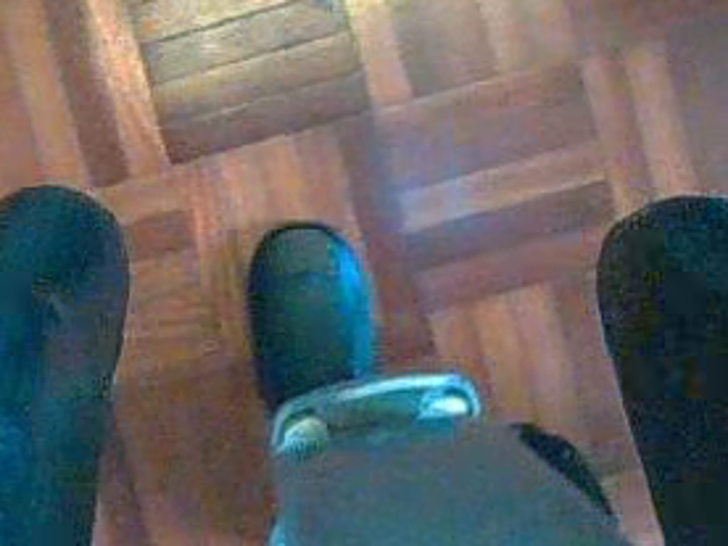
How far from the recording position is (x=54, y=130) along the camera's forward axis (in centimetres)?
62.7

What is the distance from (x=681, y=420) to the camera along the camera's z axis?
0.299 ft

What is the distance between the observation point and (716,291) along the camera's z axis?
0.277 feet

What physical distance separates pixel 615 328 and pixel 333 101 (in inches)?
21.29

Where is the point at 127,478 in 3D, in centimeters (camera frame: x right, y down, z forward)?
(-14.5, 12.5, 65.5)

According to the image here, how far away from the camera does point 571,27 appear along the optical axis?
0.63m

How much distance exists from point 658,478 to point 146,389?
57.7cm

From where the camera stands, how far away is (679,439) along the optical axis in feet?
0.30

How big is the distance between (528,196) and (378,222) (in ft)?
0.30

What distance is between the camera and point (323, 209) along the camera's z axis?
2.106 feet

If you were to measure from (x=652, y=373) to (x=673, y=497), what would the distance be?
0.01 metres

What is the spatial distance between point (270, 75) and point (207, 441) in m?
0.23

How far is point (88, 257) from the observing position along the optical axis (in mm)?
93

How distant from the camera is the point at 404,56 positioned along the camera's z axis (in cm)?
63.2

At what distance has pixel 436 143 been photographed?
2.100 feet

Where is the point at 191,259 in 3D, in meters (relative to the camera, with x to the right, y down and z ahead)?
(-0.105, -0.008, 0.642)

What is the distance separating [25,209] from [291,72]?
54.7cm

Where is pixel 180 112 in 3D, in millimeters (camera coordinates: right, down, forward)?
(-110, -96, 629)
